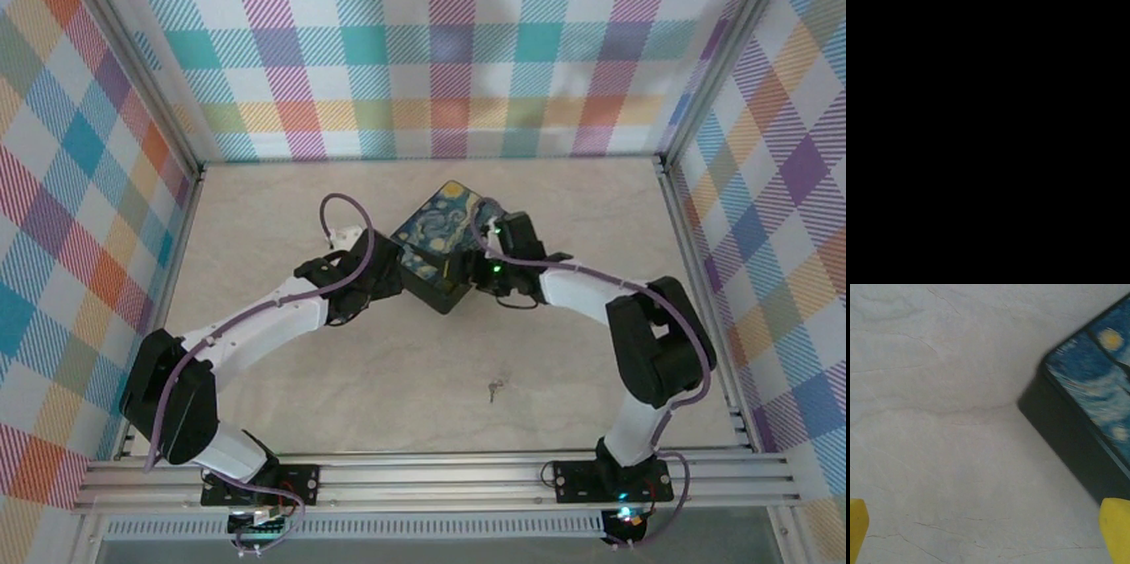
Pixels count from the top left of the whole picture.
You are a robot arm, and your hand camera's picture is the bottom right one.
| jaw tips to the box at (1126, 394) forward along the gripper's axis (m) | 0.083 |
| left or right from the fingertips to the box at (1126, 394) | right |
